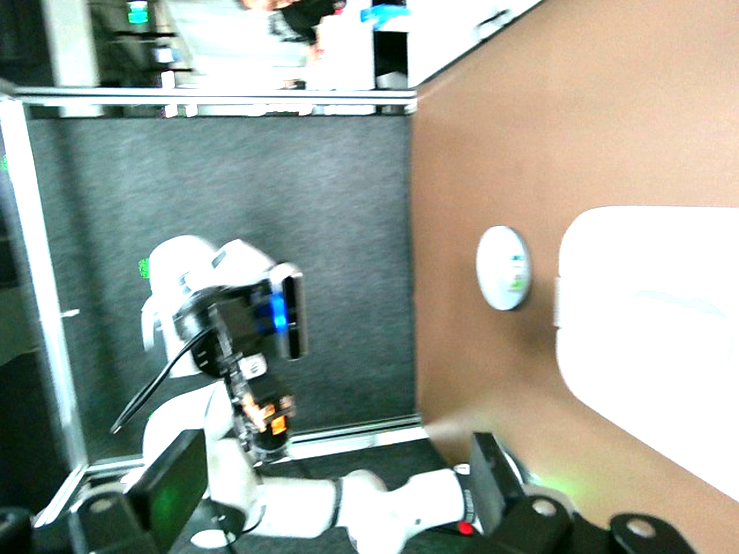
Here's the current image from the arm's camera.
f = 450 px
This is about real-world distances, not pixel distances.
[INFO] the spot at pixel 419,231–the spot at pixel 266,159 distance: 58 centimeters
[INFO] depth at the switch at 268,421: 40 centimeters
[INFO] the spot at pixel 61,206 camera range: 142 centimeters
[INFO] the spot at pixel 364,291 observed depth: 164 centimeters
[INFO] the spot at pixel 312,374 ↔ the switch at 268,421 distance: 128 centimeters
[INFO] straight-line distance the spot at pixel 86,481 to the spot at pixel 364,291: 111 centimeters
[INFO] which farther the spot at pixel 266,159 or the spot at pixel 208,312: the spot at pixel 266,159
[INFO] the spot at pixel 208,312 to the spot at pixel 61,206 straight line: 127 centimeters
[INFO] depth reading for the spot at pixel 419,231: 153 centimeters
